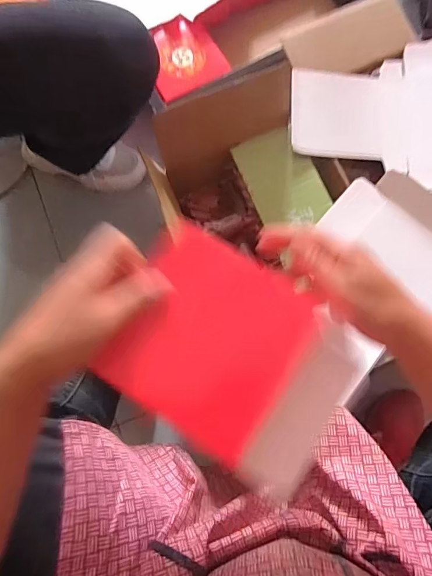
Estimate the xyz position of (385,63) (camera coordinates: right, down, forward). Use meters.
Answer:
(0.268, -0.355, 0.649)

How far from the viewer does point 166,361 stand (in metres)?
0.285

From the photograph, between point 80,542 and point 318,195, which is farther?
point 318,195

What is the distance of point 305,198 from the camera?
61.4 cm

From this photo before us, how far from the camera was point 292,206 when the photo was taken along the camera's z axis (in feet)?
2.011

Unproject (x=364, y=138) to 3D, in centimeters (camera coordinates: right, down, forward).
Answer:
(23.2, -23.4, 64.3)

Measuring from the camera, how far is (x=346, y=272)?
0.313m

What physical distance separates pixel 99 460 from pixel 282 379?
0.696 ft

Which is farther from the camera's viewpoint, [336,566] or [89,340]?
[336,566]

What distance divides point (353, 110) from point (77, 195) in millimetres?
526

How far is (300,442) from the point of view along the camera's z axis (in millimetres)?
312

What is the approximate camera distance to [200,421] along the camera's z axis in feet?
0.927

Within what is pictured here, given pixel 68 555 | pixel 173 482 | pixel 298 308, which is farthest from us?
pixel 173 482

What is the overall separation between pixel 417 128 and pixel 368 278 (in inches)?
18.14

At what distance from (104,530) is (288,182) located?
0.497m

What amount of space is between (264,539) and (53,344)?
0.293 m

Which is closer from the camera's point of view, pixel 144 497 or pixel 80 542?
pixel 80 542

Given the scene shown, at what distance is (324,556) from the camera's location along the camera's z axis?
0.376 metres

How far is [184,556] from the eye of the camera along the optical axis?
1.227 feet

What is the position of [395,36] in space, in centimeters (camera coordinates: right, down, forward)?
(29.1, -40.7, 66.5)

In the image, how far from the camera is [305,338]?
0.996ft

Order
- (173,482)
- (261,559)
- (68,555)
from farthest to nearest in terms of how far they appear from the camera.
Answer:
1. (173,482)
2. (261,559)
3. (68,555)

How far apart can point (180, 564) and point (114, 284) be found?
0.267 meters
